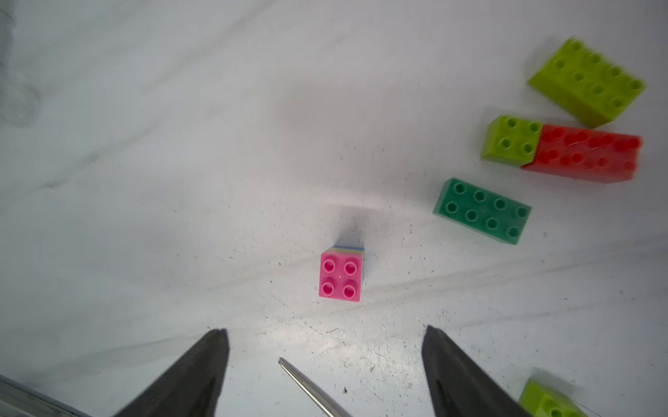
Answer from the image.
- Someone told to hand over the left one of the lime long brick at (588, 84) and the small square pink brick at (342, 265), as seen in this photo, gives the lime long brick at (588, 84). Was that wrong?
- yes
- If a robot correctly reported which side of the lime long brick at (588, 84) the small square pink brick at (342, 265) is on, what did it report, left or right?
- left
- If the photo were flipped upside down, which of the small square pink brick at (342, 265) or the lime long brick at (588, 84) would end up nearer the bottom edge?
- the lime long brick
